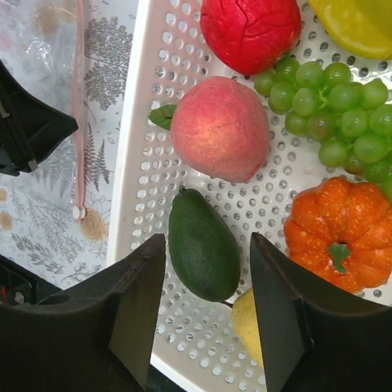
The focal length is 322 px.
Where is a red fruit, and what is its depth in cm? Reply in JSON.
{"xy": [251, 28], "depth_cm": 19.6}
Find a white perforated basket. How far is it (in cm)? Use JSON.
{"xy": [132, 163], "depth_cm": 23.8}
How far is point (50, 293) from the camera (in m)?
0.453
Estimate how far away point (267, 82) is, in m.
0.239
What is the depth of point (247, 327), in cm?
23.4
